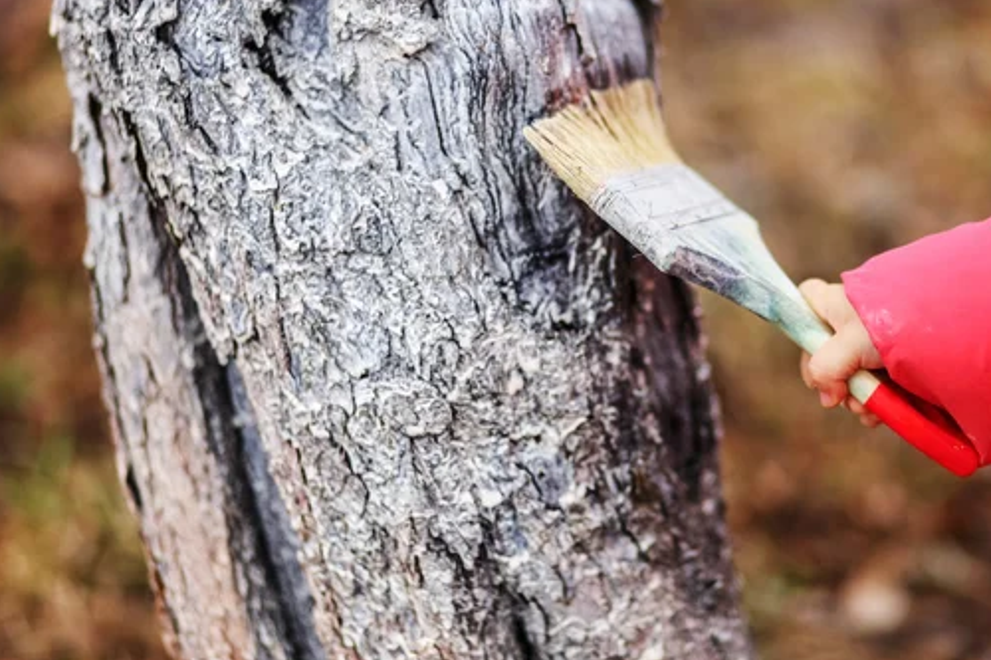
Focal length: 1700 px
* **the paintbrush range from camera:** 678 millimetres
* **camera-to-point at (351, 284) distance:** 678 millimetres
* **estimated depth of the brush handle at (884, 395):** 667 millimetres
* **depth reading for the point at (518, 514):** 701 millimetres
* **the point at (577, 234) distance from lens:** 704 millimetres
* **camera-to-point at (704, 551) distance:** 768 millimetres
